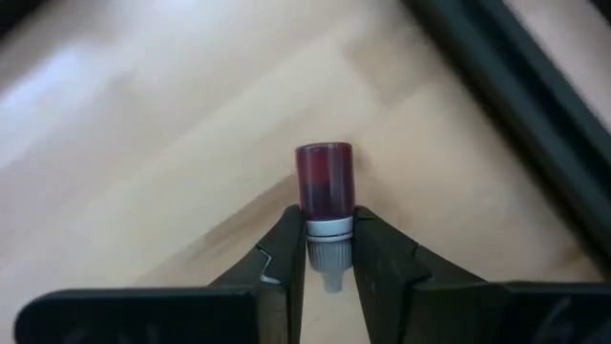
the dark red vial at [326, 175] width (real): 1.7 centimetres
